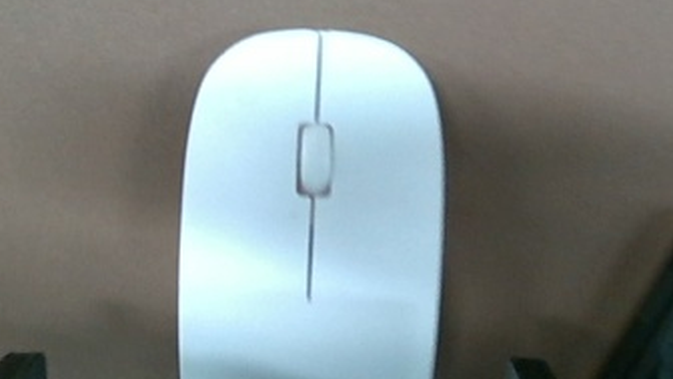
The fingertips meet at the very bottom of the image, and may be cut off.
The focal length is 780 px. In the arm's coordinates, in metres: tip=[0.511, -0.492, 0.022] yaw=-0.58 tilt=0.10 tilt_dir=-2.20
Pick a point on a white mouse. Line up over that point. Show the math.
White mouse: pixel (315, 255)
Going straight down, the gripper lands at: (282, 341)
Error right in the image ≈ 0.008 m
Error up in the image ≈ 0.021 m
Image right, in the arm's axes = (cos(yaw), sin(yaw)) = (cos(-0.58), sin(-0.58)) = (0.836, -0.548)
Image up, in the arm's axes = (-sin(yaw), cos(yaw)) = (0.548, 0.836)
Move = error right × image right + error up × image up = 0.008 × (0.836, -0.548) + 0.021 × (0.548, 0.836) = (0.018, 0.013) m
Target = tip + move = (0.511, -0.492) + (0.018, 0.013) = (0.529, -0.479) m
Distance to move = √(0.018² + 0.013²) = 0.022 m
Lined up before moving (within 0.02 m)? 0.022 ≥ 0.02, so no
